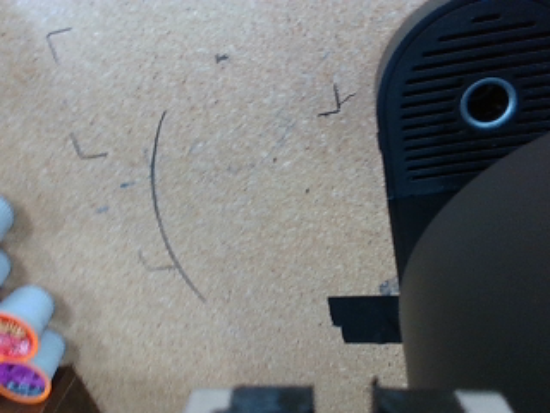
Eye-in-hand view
> Which lies at the greater depth: the point at column 81, row 197 or the point at column 537, row 209?
The point at column 81, row 197.
> depth of the point at column 449, row 107
Around 28.8 centimeters.
> From where this photo was taken, how far away is the point at column 391, row 197?
Its depth is about 31.9 centimeters.
